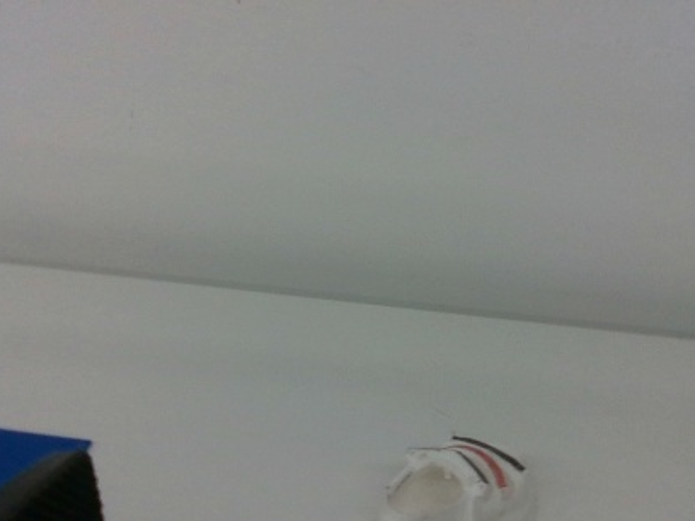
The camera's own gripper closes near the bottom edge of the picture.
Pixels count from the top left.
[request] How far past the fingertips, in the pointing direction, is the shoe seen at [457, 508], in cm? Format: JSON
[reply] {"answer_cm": 21.6}
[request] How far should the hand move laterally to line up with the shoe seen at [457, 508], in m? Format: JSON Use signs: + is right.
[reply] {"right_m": 0.031}
